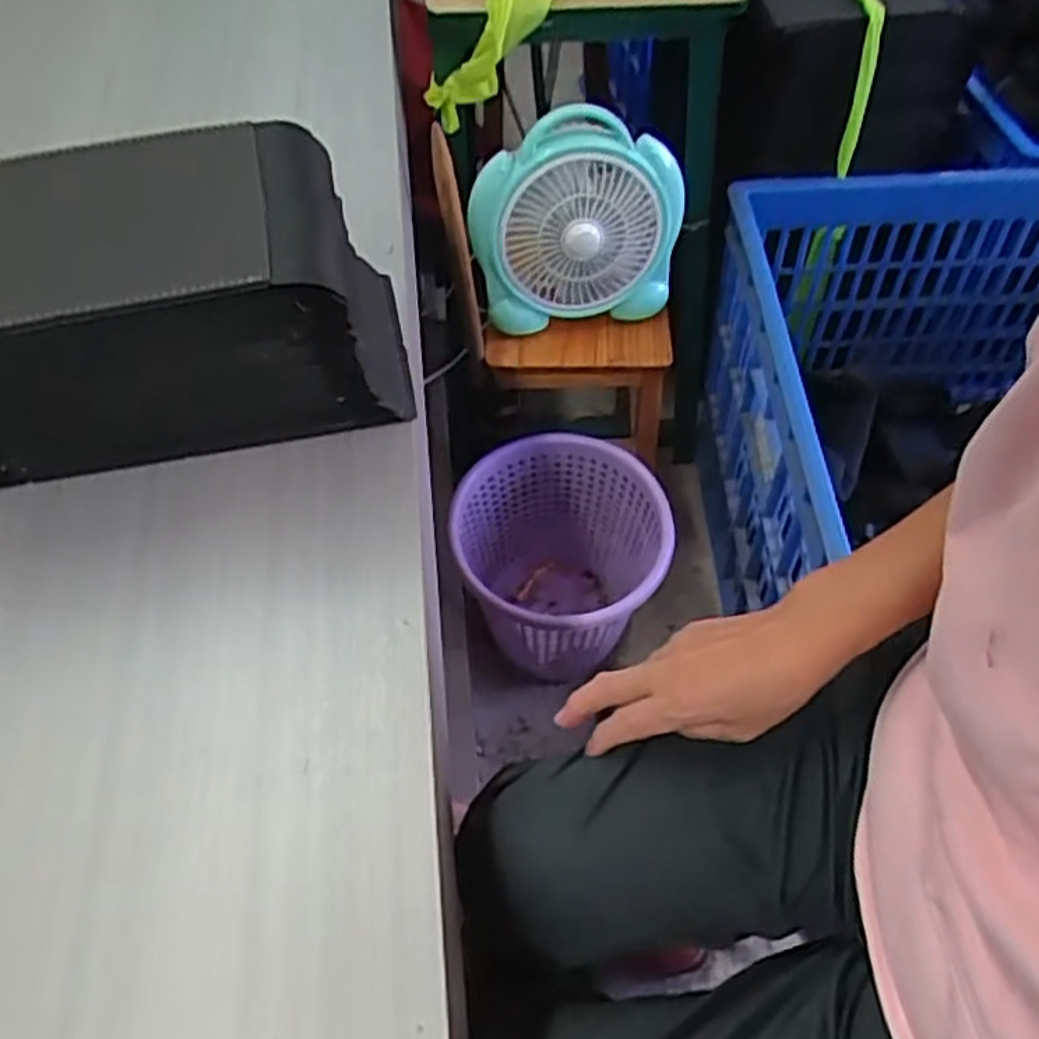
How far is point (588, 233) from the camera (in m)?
0.991
